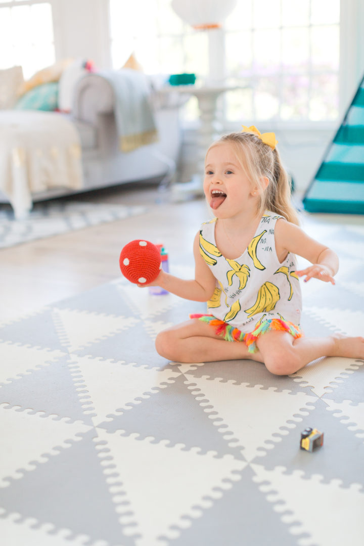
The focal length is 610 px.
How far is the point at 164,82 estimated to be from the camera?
415cm

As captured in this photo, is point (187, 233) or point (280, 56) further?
point (280, 56)

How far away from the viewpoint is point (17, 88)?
4.11 m

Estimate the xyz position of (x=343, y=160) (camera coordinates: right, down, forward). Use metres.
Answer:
(0.84, -0.59, 3.17)

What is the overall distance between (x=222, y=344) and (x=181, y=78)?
266 cm

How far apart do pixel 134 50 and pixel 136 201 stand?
1437 millimetres

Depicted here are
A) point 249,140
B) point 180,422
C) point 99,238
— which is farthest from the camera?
point 99,238

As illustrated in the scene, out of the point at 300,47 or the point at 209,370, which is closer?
the point at 209,370

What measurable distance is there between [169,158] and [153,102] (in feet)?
1.57

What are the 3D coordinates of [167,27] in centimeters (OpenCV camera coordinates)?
(-10, -179, 441)

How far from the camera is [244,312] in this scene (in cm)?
134

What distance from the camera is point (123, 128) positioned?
12.1 feet

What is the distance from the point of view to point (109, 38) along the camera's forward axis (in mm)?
4605

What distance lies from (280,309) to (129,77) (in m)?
2.84

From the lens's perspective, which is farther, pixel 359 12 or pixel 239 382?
pixel 359 12

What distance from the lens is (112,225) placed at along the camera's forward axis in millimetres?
3072

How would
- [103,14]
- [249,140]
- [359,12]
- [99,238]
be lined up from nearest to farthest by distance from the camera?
[249,140] → [99,238] → [359,12] → [103,14]

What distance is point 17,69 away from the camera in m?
4.13

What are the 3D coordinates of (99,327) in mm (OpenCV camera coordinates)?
(-216, 143, 1593)

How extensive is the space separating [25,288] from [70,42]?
3.33 metres

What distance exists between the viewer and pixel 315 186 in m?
3.15

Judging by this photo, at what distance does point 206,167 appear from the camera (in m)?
1.29

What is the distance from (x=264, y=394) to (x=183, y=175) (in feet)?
11.9
